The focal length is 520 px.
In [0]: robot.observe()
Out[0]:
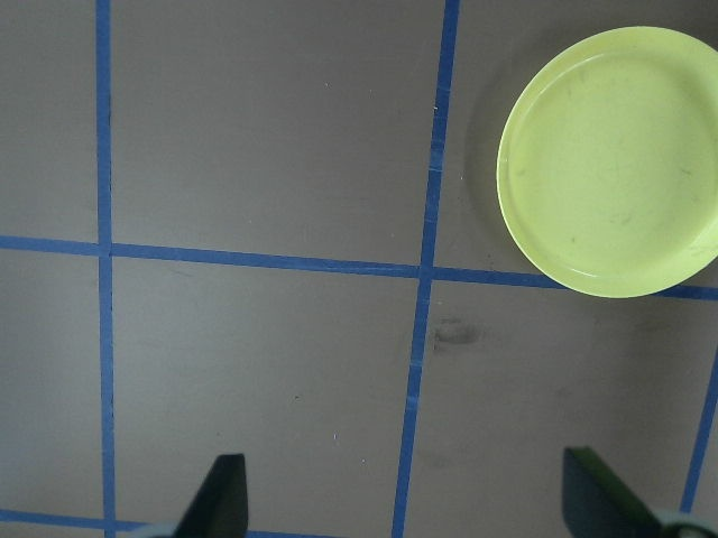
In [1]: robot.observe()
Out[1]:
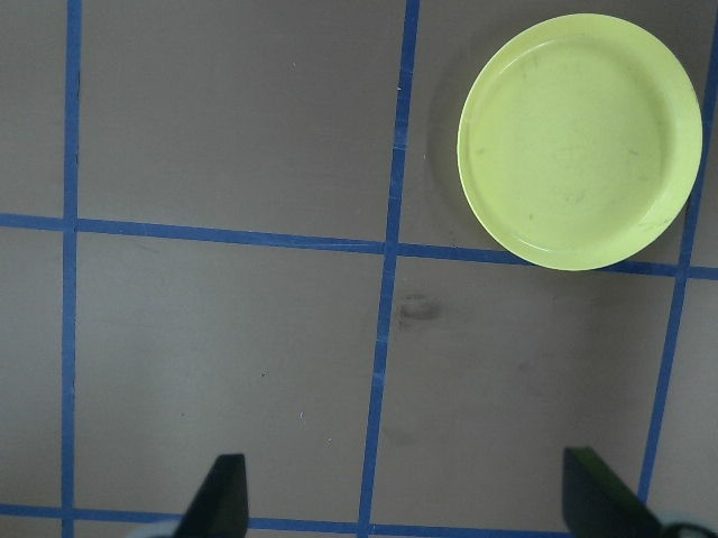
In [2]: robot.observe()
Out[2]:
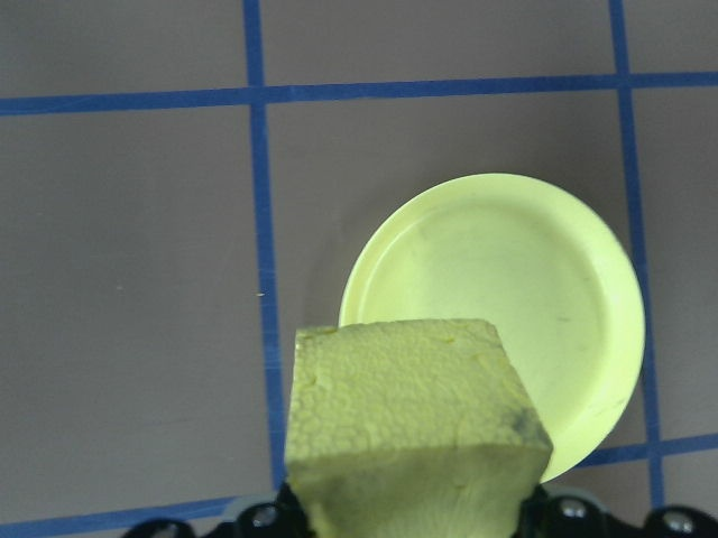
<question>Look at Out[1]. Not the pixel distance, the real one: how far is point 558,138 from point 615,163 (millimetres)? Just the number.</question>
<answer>49</answer>
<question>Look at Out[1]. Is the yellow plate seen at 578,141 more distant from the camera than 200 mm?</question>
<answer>Yes</answer>
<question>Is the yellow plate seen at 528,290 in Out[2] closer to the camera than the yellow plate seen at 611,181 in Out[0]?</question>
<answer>Yes</answer>
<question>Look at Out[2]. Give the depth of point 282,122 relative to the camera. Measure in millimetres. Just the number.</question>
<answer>308</answer>
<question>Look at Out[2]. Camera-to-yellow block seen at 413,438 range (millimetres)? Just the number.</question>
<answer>111</answer>
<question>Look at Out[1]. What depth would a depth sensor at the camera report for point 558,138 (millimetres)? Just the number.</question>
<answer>393</answer>
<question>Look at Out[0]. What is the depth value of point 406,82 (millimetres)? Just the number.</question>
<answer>365</answer>
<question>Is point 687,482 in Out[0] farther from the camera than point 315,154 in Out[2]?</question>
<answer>Yes</answer>
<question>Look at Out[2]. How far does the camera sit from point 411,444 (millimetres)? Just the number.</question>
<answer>109</answer>
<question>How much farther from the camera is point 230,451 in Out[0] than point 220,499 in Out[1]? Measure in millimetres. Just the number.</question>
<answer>305</answer>
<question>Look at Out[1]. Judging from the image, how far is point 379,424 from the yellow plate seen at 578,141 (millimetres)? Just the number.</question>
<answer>271</answer>
